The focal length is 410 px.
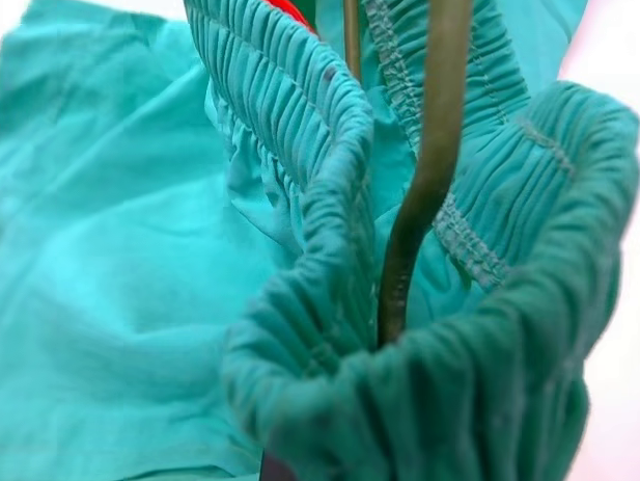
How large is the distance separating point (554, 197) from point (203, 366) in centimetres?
11.7

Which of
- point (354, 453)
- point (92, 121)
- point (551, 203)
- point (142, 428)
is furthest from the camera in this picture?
point (92, 121)

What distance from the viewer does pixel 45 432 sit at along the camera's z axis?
0.130m

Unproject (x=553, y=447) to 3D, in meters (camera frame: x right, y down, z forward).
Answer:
(0.040, 0.035, 0.069)

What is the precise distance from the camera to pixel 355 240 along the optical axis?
0.085 meters

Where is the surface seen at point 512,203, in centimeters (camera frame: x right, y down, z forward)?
(4.6, -0.9, 9.7)

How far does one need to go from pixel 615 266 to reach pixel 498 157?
0.041 meters

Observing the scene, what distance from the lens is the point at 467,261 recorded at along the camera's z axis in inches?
4.21

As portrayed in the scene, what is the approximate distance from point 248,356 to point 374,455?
0.026 meters

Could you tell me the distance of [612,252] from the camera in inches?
2.64

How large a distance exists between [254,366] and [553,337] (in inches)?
1.87

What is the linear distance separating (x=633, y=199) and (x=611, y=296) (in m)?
0.018

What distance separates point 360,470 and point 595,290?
0.152 feet

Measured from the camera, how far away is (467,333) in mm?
61

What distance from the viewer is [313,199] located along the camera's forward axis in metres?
0.084

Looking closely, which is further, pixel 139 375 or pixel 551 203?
pixel 139 375

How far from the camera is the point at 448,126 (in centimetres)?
9.1

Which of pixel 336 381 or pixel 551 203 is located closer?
pixel 336 381

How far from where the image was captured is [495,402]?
0.200 ft

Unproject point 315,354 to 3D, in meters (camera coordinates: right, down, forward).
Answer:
(-0.001, 0.022, 0.078)

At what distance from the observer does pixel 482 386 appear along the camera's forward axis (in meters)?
0.060

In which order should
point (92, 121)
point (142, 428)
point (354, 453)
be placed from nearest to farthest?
point (354, 453), point (142, 428), point (92, 121)

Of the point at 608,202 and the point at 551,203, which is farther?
the point at 551,203
